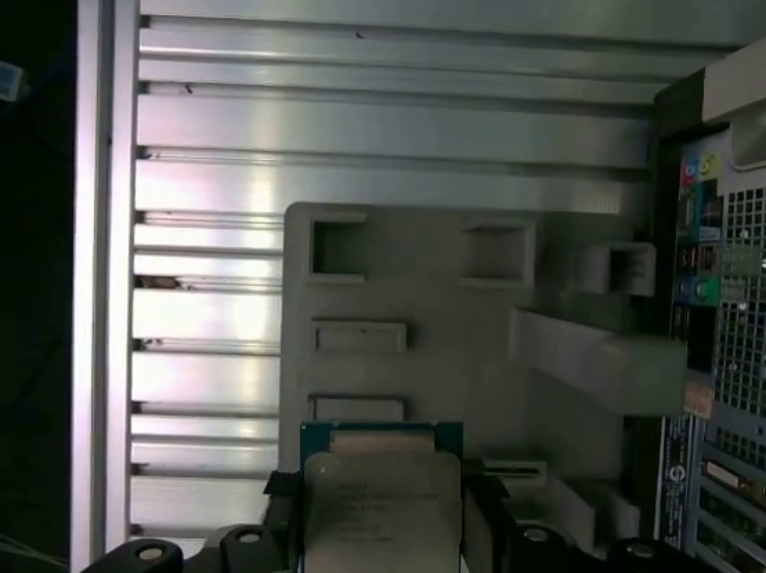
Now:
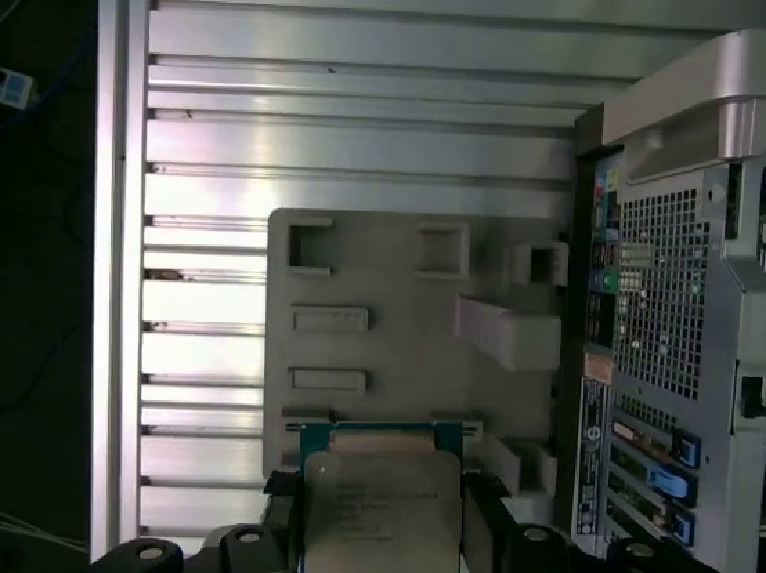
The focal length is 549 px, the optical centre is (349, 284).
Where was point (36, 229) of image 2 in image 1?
[27, 230]
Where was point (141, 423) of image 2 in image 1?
[131, 460]
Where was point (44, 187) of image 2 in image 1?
[36, 184]
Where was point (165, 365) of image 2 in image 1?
[159, 391]
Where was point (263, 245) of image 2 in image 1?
[279, 246]
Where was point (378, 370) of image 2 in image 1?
[418, 398]
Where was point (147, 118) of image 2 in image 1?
[138, 92]
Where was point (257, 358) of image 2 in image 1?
[271, 383]
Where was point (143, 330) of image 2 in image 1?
[132, 349]
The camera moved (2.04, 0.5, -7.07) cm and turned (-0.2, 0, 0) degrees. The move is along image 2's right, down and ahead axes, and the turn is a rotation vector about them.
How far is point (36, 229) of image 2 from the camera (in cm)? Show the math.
Same point in image 1: (27, 230)
Lens distortion: small
Without the rotation = (27, 230) rotated by (0.2, 0, 0) degrees = (27, 228)
Shift in x = 27 - 36 = -9 px, too small to triangulate
Depth ≈ 119.3 cm
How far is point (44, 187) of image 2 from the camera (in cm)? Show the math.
Same point in image 1: (36, 184)
Lens distortion: small
Without the rotation = (36, 184) rotated by (0.2, 0, 0) degrees = (36, 182)
Shift in x = 36 - 44 = -8 px, too small to triangulate
Depth ≈ 118.8 cm
